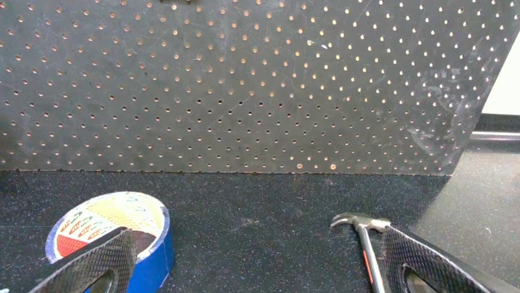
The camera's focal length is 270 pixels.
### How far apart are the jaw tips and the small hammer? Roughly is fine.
24 cm

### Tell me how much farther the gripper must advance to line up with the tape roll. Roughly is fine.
12 cm

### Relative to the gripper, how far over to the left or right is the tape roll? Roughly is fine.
12 cm to the left

